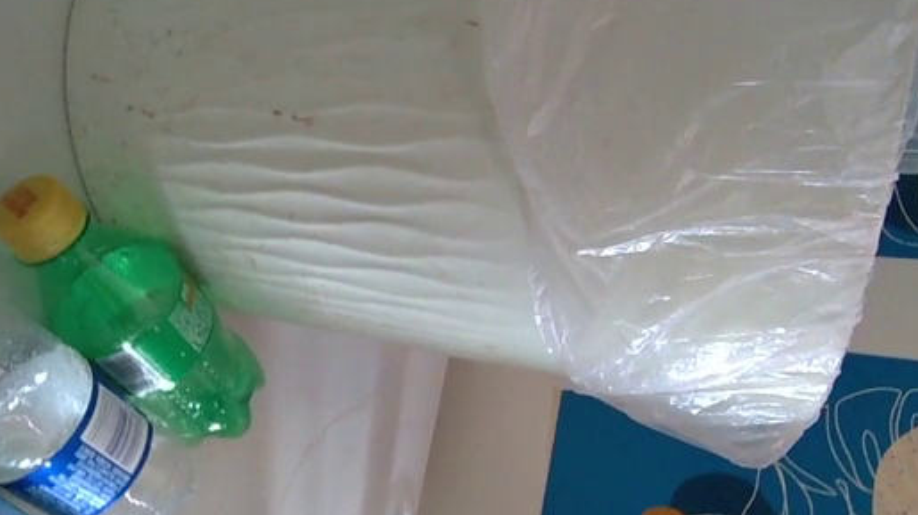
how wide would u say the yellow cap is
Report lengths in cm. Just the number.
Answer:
3.0
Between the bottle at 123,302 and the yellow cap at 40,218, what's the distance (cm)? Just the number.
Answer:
4.6
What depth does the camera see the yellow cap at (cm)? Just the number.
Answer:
24.9
